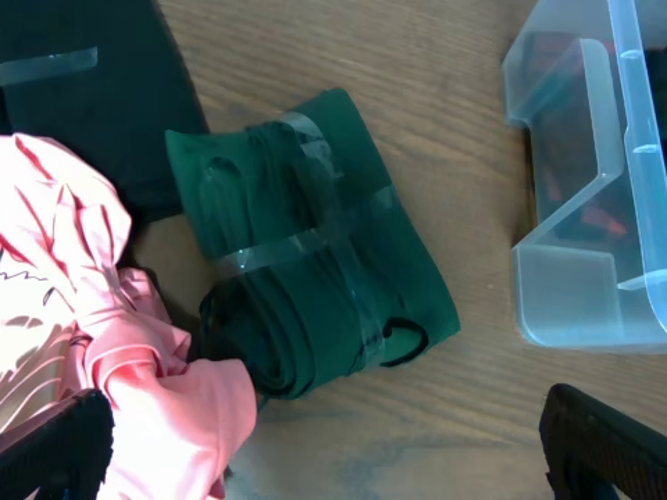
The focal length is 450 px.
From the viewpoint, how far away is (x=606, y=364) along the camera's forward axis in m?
0.312

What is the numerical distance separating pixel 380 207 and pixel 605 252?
0.393 feet

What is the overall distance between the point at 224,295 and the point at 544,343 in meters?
0.202

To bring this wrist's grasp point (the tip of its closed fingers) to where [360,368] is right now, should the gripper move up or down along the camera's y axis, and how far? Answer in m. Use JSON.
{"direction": "down", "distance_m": 0.032}

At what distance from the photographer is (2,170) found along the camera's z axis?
0.222 meters

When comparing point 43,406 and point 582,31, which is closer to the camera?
point 43,406

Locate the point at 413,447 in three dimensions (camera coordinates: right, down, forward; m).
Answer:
(0.048, 0.119, 0.271)

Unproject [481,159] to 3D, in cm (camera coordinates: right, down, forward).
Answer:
(11.1, -6.8, 34.3)

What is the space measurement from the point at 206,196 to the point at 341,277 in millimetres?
87

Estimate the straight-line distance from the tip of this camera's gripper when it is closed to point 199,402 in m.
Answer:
0.128

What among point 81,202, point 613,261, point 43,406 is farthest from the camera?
point 81,202

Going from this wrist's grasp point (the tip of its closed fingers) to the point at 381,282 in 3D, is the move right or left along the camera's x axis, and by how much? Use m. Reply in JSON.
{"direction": "right", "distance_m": 0.031}

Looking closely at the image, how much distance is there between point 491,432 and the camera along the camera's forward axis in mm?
283

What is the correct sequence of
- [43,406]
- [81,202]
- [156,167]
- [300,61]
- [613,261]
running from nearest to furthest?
[43,406] → [613,261] → [81,202] → [156,167] → [300,61]

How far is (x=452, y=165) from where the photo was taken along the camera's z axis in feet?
1.103

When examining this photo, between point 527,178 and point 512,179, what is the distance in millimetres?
13

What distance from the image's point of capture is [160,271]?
0.274m

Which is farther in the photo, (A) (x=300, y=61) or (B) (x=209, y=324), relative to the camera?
(A) (x=300, y=61)

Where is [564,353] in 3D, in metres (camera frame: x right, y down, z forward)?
(0.155, 0.070, 0.308)

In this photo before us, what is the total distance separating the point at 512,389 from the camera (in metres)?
0.294

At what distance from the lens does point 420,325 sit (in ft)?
0.838

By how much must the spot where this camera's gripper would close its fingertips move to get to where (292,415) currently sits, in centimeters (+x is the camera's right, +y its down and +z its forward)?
(-2.0, 6.4, 16.9)

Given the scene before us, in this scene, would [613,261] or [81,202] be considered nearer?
[613,261]

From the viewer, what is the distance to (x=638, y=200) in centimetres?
19.0

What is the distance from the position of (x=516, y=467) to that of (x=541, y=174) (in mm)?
202

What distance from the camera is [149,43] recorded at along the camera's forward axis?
289mm

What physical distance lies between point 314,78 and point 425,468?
27.6 cm
